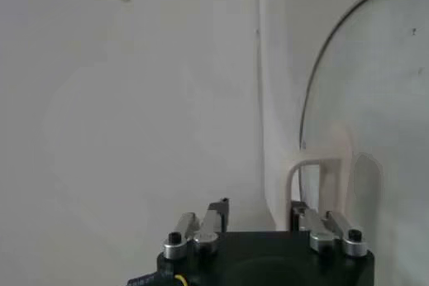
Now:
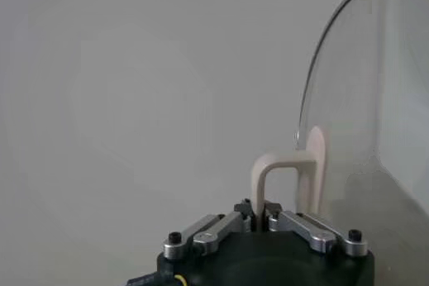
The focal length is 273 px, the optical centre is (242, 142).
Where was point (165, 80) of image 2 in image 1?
[23, 111]
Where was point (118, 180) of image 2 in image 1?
out of view
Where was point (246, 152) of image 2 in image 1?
[124, 193]
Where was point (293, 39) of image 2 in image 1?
[170, 76]
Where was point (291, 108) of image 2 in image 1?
[171, 147]
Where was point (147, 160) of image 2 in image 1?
[0, 203]
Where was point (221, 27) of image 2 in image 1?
[90, 58]
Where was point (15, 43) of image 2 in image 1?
out of view
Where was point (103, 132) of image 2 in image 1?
out of view
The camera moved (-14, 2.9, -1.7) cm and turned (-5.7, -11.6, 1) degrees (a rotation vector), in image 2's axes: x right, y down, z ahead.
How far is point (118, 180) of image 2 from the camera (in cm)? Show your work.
Same point in image 1: out of view, so can't triangulate
Estimated depth ≈ 70.1 cm
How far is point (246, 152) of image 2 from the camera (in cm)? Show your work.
Same point in image 1: (124, 193)
Lens distortion: small
With the camera's turn undone = (124, 193) rotated by (5.7, 11.6, -1) degrees = (187, 164)
Disparity in x = 187 - 246 = -59 px
Pixels from centre = 187 - 242 = -55 px
Depth = (focal length · move right - pixels from centre · move ahead) / disparity = (273 · (-14) - (-55) · (-1.7)) / (-59) = (-3822 - 93.5) / (-59) = -3915.5 / (-59) = 66.4 cm
